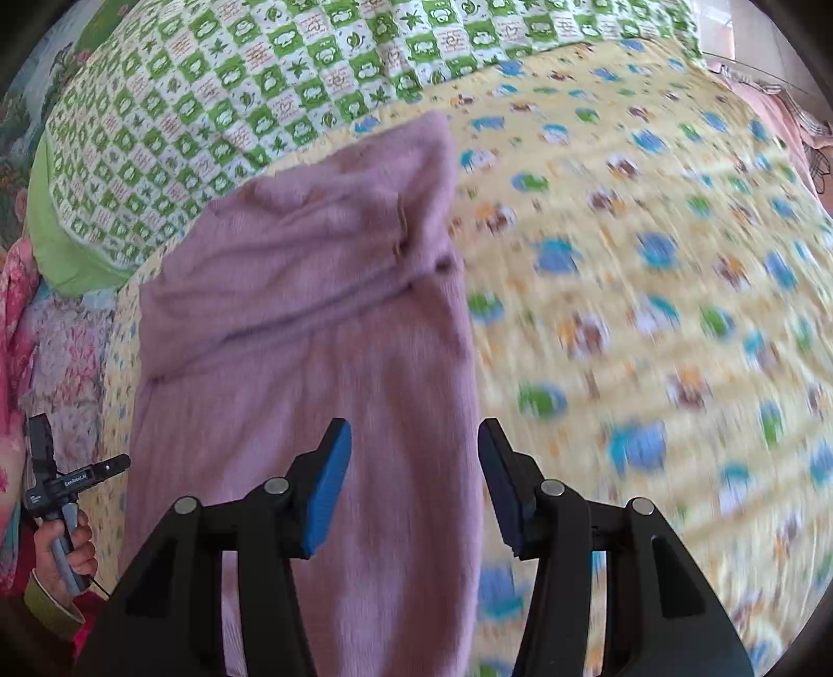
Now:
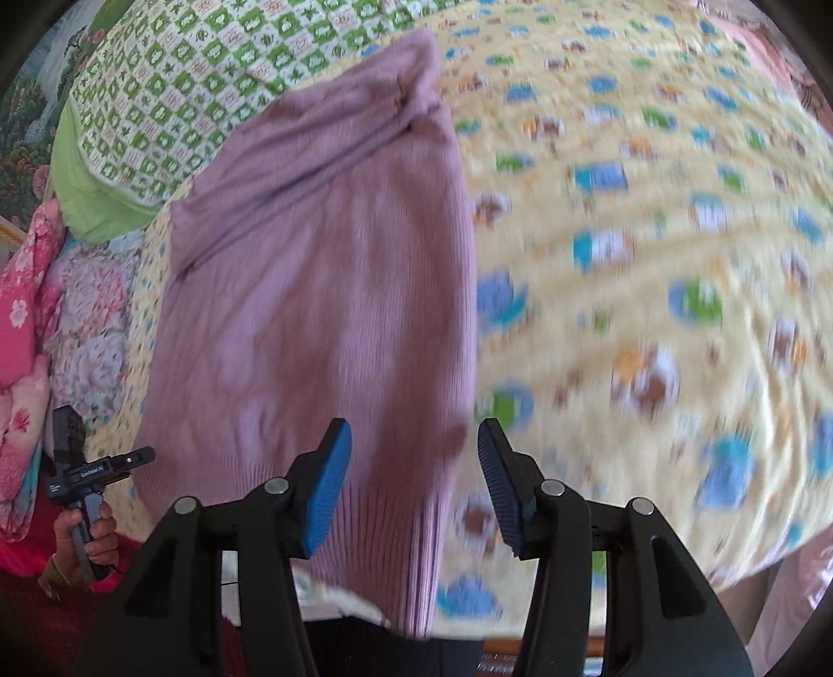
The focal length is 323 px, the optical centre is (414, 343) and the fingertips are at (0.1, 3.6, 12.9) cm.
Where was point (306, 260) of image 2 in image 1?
[286, 440]
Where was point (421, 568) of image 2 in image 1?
out of view
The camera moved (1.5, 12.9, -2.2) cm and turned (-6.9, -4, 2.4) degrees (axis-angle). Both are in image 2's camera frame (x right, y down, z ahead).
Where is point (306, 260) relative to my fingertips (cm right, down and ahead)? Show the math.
Same point in image 1: (286, 440)
Lens distortion: too large to triangulate
Depth ≈ 25.8 cm
Right of the camera ≈ -9.2 cm
Down from the camera ≈ -7.1 cm
From the fingertips = (right, down, depth) - fingertips = (-9.2, -7.1, 25.8) - (0.1, 3.6, 12.9) = (-9.3, -10.7, 12.9) cm
Would closing now pinch that exact spot? no
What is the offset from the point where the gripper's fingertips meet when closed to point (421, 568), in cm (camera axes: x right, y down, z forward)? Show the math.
Same point in image 1: out of view, so can't triangulate
Depth ≈ 11.5 cm
Right of the camera ≈ 0.3 cm
Down from the camera ≈ 9.8 cm
From the fingertips = (right, down, depth) - fingertips = (0.3, 9.8, 11.5) - (0.1, 3.6, 12.9) = (0.2, 6.2, -1.4) cm
Would closing now pinch that exact spot? no
